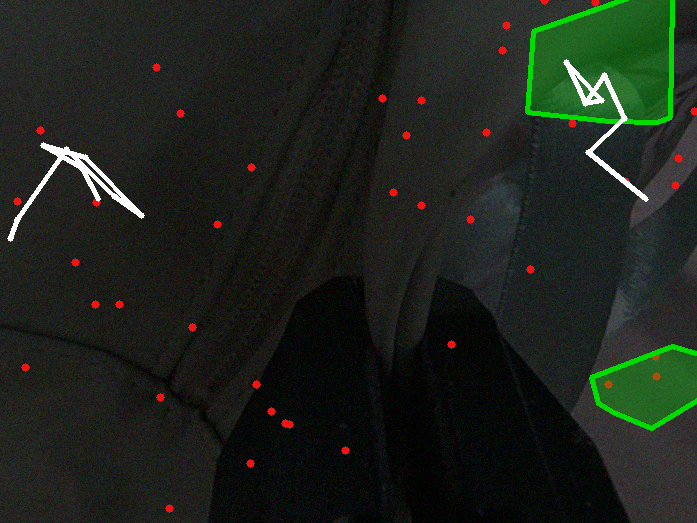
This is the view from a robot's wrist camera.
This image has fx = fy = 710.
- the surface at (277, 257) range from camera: 4in.
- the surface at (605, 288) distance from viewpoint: 5in.
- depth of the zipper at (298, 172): 4in.
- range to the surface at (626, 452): 10in.
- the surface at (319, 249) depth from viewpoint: 4in.
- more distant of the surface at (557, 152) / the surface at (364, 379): The surface at (557, 152).
